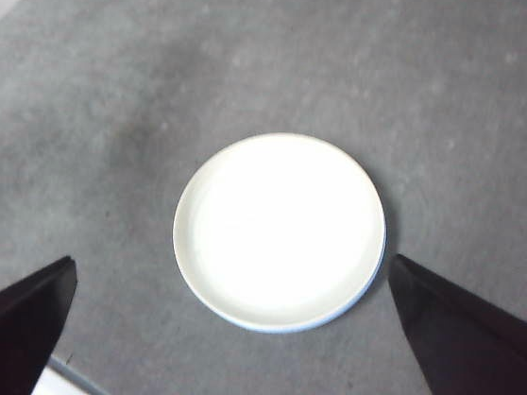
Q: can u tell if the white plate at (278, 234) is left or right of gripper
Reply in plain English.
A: To reach the white plate at (278, 234), the hand has to go right.
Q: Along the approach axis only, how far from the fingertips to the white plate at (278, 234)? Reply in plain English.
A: The white plate at (278, 234) lies ahead of the gripper tips, along the gripper axis, by 27.3 centimeters.
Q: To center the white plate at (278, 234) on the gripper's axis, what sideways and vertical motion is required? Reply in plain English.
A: To center the white plate at (278, 234) on the tool axis, the gripper moves 4.6 centimeters right and 14.8 centimeters down.
